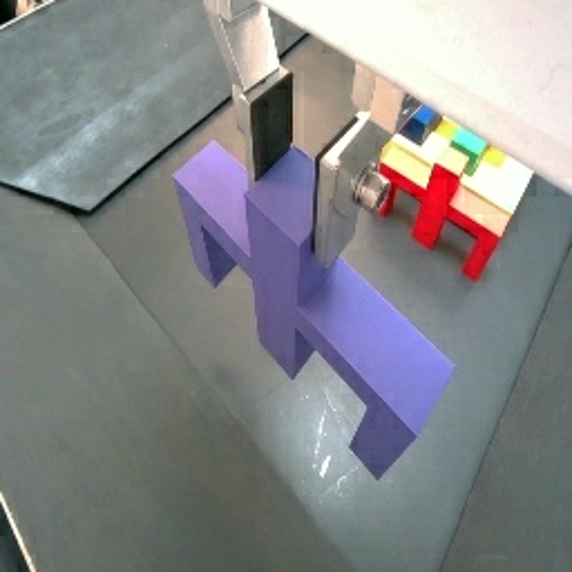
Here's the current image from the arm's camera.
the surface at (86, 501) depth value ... 23.4cm.
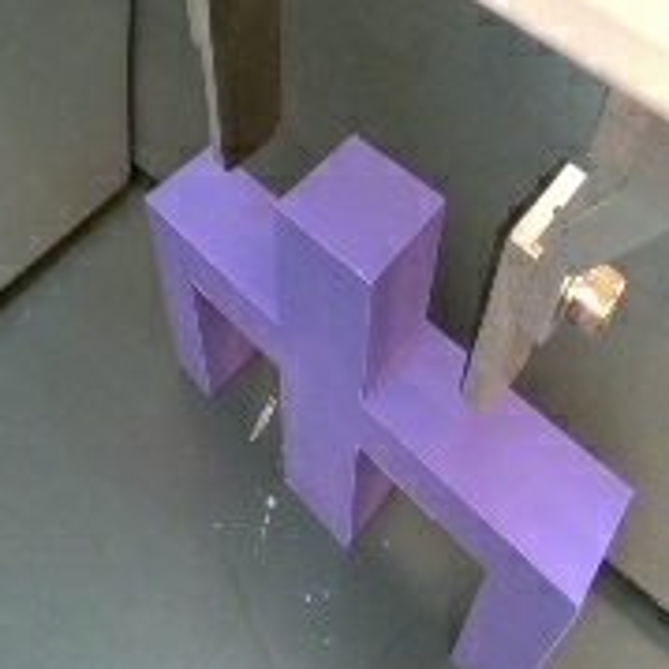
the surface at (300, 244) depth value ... 14.2cm.
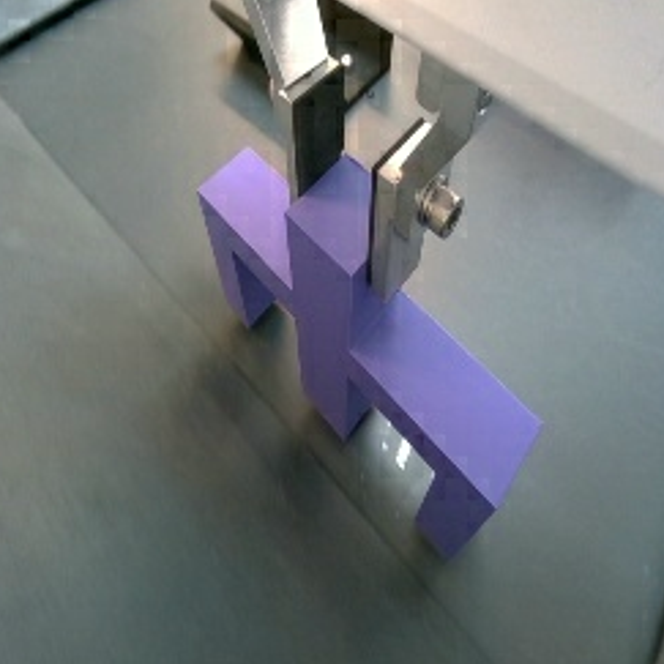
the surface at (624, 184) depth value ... 29.8cm.
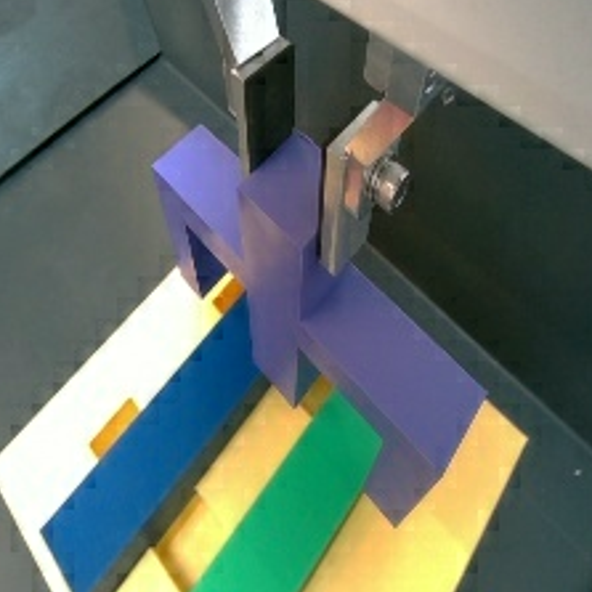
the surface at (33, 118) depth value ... 40.7cm.
